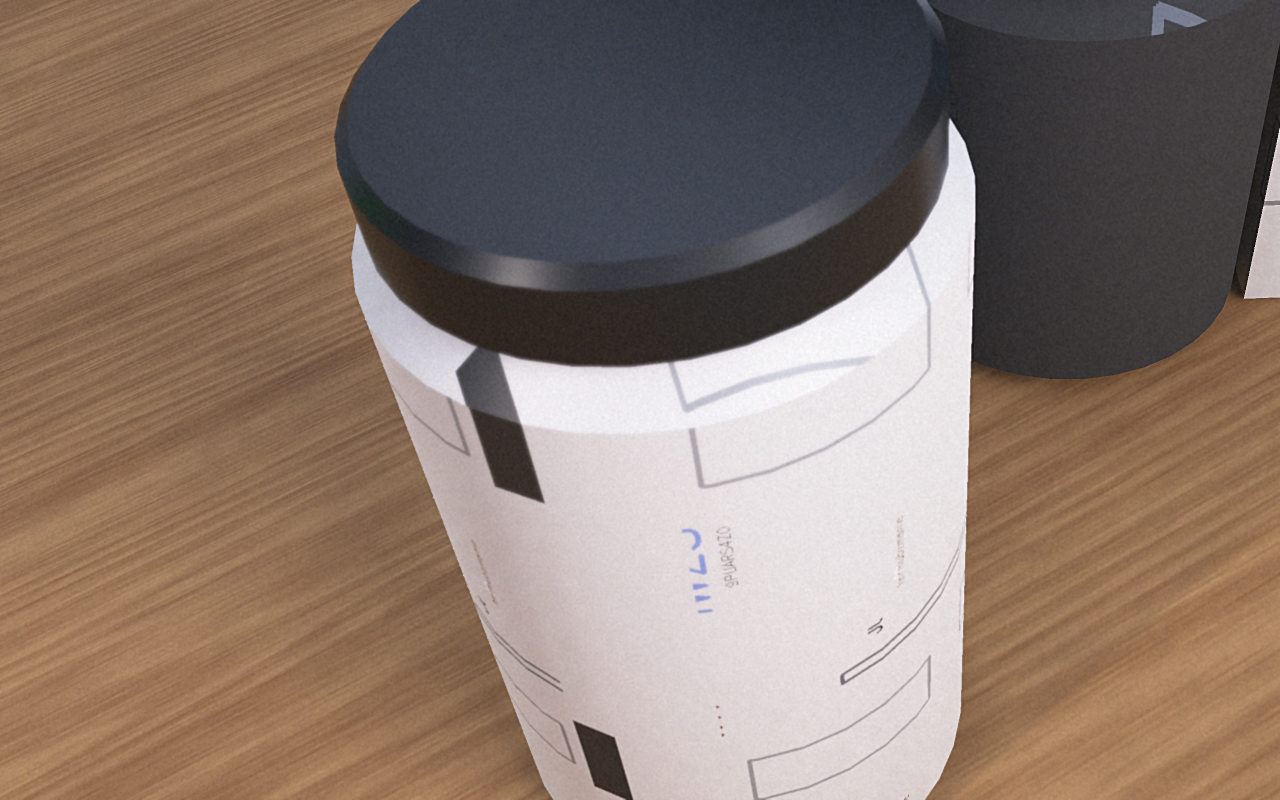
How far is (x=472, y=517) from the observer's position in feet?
0.611

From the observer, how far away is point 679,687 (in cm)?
19.6

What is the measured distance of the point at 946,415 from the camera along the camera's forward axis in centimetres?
18.4

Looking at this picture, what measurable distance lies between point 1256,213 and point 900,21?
0.551 feet

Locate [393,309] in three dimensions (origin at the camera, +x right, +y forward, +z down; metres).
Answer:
(-0.029, 0.174, -0.011)

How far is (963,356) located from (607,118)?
0.055 m

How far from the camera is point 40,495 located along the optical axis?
0.331 m

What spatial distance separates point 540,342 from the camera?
0.156 m

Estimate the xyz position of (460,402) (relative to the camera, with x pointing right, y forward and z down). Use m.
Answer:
(-0.020, 0.166, 0.000)

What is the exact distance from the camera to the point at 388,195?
0.160m

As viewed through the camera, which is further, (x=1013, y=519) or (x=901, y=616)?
(x=1013, y=519)

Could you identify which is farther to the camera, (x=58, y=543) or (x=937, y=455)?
(x=58, y=543)

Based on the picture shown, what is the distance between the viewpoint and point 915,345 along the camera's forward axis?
0.167 meters

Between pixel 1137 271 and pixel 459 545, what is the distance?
5.93 inches

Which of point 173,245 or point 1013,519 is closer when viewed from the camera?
point 1013,519

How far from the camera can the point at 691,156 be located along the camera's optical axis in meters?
0.158

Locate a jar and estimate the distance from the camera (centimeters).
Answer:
(685,374), 15.8 centimeters

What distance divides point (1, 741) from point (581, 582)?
0.532 feet
